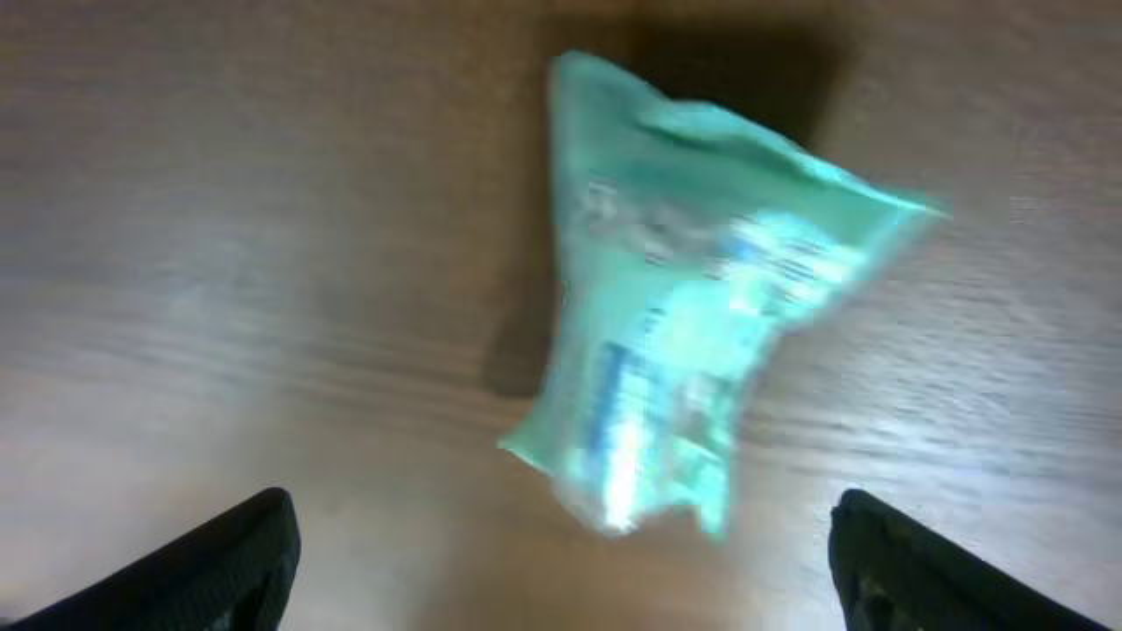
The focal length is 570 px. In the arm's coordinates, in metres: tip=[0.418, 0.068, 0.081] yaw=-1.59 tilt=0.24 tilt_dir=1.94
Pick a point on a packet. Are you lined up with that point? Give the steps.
Packet: pixel (703, 379)
Spot straight below the gripper: (596, 378)
Offset right in the image ≈ 0.024 m
Offset up in the image ≈ 0.000 m
Image right, in the arm's axes = (cos(yaw), sin(yaw)) = (cos(-1.59), sin(-1.59)) = (-0.019, -1.000)
Image up, in the arm's axes = (-sin(yaw), cos(yaw)) = (1.000, -0.019)
Move = offset right * image right + offset up * image up = 0.024 * (-0.019, -1.000) + 0.000 * (1.000, -0.019) = (0.000, -0.024) m
New position = tip + move = (0.418, 0.068) + (0.000, -0.024) = (0.418, 0.044) m
Distance to move = sqrt(0.000^2 + (-0.024)^2) = 0.024 m
Lined up (within 0.02 m)? 0.024 >= 0.02, so no
